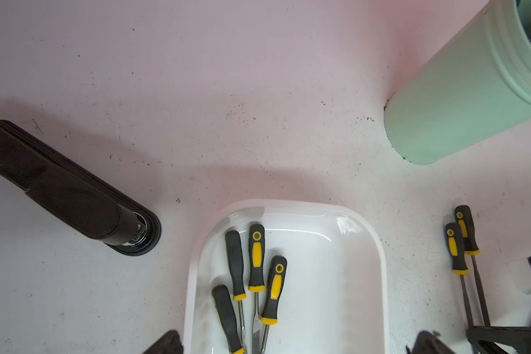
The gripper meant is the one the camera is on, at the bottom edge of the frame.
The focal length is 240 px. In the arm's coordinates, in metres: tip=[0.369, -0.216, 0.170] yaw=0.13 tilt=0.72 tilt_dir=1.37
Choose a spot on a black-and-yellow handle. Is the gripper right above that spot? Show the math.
Black-and-yellow handle: at (279, 262)
Going straight down, the gripper lands at: (255, 295)
Gap right in the image ≈ 0.022 m
Gap up in the image ≈ 0.030 m
Image right, in the arm's axes = (cos(yaw), sin(yaw)) = (cos(0.13), sin(0.13)) = (0.992, 0.130)
Image up, in the arm's axes = (-sin(yaw), cos(yaw)) = (-0.130, 0.992)
Move = gap right × image right + gap up × image up = 0.022 × (0.992, 0.130) + 0.030 × (-0.130, 0.992) = (0.018, 0.033) m
New position = tip + move = (0.369, -0.216) + (0.018, 0.033) = (0.387, -0.183) m
Distance to move = √(0.018² + 0.033²) = 0.038 m
Lined up (within 0.02 m)? 0.038 ≥ 0.02, so no
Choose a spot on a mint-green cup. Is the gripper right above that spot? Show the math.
Mint-green cup: at (486, 84)
Going straight down, the gripper lands at: (255, 295)
Gap right in the image ≈ 0.173 m
Gap up in the image ≈ 0.167 m
Image right, in the arm's axes = (cos(yaw), sin(yaw)) = (cos(0.13), sin(0.13)) = (0.992, 0.130)
Image up, in the arm's axes = (-sin(yaw), cos(yaw)) = (-0.130, 0.992)
Move = gap right × image right + gap up × image up = 0.173 × (0.992, 0.130) + 0.167 × (-0.130, 0.992) = (0.150, 0.188) m
New position = tip + move = (0.369, -0.216) + (0.150, 0.188) = (0.519, -0.028) m
Distance to move = √(0.150² + 0.188²) = 0.241 m
Lined up (within 0.02 m)? 0.241 ≥ 0.02, so no
